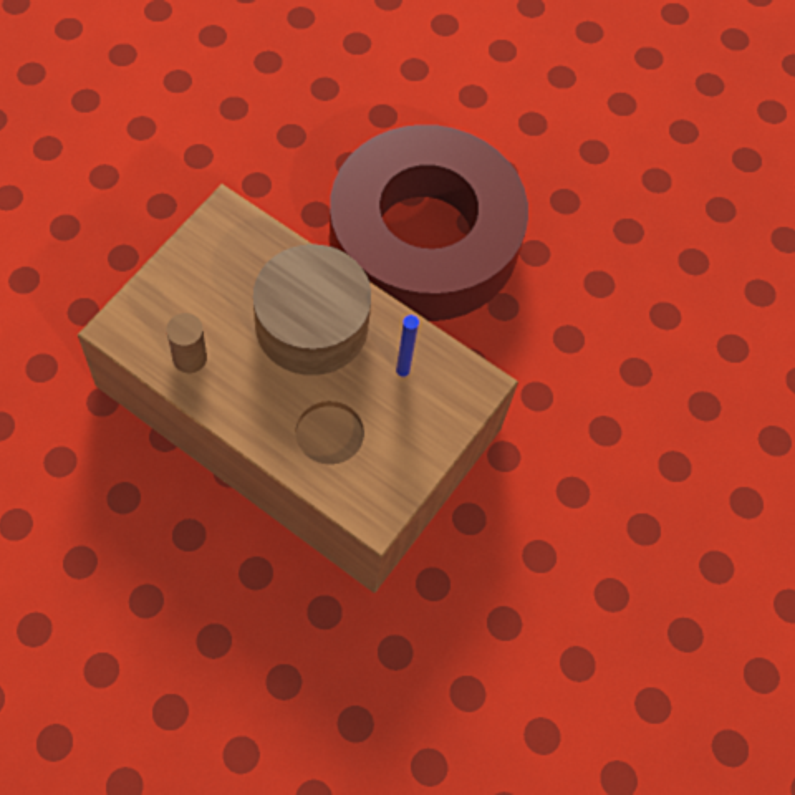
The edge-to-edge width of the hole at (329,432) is 0.019 m.
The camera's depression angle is 65 deg.
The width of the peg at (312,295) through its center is 0.033 m.
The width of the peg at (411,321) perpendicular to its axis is 0.004 m.
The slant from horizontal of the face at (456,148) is 0 deg.
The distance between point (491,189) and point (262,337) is 0.102 m.
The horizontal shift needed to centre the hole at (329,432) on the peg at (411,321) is 0.029 m.
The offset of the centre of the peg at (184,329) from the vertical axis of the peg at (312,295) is 0.037 m.
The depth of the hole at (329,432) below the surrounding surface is 0.004 m.
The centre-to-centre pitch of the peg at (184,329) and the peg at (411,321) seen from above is 0.061 m.
